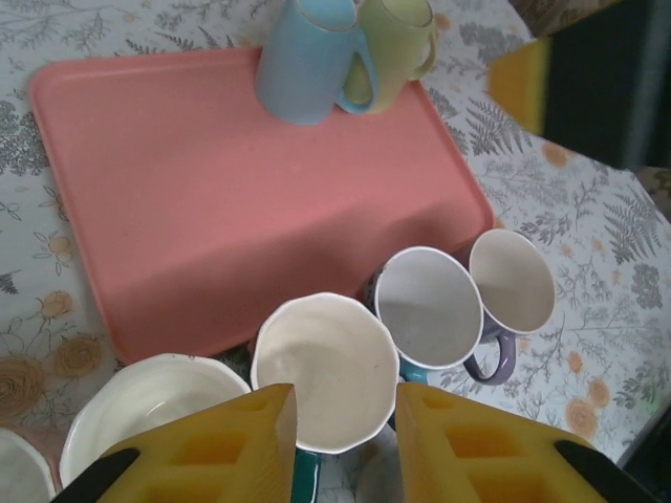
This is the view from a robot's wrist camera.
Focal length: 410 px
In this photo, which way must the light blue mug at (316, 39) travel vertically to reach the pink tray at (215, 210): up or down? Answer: down
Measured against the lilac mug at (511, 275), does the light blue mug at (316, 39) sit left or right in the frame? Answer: left
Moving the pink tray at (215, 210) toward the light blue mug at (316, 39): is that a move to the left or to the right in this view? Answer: right
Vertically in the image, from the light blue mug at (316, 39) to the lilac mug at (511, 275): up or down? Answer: down
